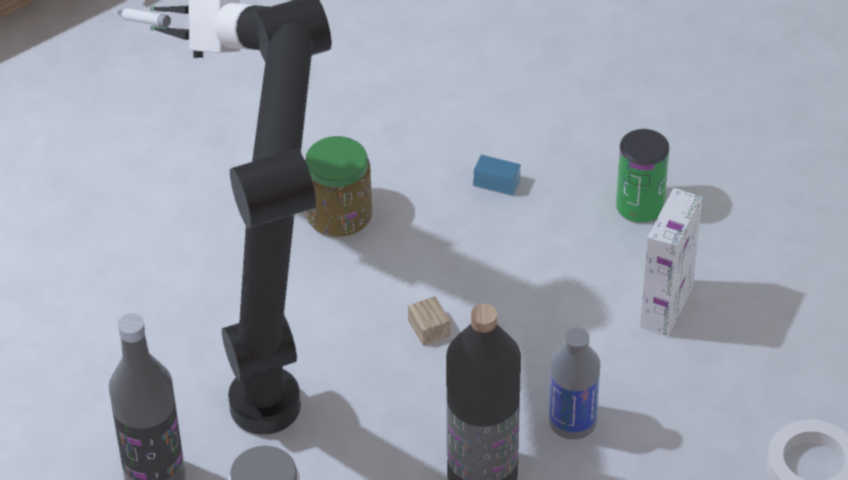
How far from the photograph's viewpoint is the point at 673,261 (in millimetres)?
3139

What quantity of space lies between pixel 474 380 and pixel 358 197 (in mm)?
490

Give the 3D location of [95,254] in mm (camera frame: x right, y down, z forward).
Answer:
(-439, 19, 3357)

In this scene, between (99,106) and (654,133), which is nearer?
(654,133)

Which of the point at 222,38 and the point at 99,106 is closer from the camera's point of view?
the point at 222,38

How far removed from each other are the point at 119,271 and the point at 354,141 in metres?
0.36

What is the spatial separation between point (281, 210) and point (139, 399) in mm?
382

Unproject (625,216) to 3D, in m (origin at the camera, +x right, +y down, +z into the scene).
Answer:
(0.271, -0.032, 3.379)

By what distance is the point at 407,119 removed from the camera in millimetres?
3515

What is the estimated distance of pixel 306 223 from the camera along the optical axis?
3.39 meters

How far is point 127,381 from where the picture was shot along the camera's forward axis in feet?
9.63

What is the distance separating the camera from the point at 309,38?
2910 millimetres

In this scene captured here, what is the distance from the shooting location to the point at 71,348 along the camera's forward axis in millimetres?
3251

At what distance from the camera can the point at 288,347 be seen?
3.06 metres

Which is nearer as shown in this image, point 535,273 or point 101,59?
point 535,273

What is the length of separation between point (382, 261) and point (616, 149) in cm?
37.9

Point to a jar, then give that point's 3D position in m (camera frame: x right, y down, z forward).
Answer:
[340, 186], at (-0.110, -0.070, 3.295)

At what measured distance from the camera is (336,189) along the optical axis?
3298 mm
